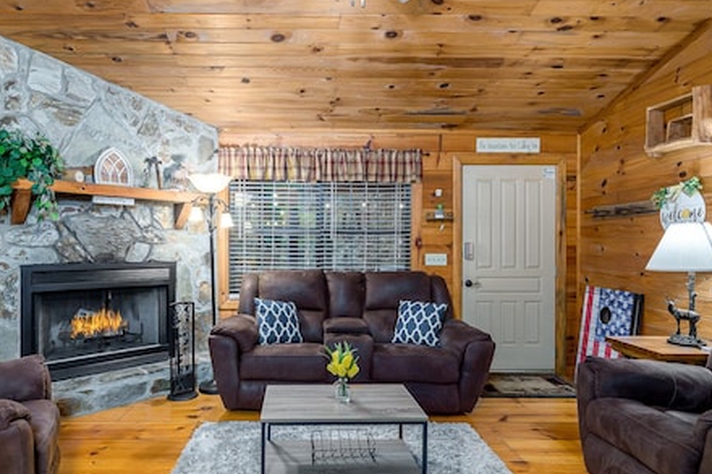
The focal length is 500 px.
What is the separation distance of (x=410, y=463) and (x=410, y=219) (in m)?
2.73

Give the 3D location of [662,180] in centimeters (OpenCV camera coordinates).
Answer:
(226, -42, 374)

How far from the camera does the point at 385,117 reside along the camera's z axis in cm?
461

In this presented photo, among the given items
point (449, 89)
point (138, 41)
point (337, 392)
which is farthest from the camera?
point (449, 89)

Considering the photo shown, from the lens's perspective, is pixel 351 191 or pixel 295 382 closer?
pixel 295 382

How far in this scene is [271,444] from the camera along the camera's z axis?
2.81 metres

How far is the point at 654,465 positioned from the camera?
208 centimetres

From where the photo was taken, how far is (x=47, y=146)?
333cm

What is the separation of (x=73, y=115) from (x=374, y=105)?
7.83 feet

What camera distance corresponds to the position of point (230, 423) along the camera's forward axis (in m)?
3.37

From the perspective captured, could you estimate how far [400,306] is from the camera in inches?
164

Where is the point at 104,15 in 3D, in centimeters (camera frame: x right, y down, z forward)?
(-158, -139, 311)

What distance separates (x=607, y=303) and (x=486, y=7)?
8.54 feet

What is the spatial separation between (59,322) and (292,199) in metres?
2.25

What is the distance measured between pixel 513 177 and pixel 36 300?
166 inches

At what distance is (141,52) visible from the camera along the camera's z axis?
138 inches

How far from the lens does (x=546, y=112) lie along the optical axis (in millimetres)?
4544

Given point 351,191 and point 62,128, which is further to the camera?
point 351,191

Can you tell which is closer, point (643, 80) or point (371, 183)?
point (643, 80)

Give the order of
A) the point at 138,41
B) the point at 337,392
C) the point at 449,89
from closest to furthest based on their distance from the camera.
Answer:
the point at 337,392 < the point at 138,41 < the point at 449,89

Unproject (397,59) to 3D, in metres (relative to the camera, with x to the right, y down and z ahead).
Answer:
(0.30, -1.31, 3.70)

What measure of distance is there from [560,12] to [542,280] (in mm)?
2550

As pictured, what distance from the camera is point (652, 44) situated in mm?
3559
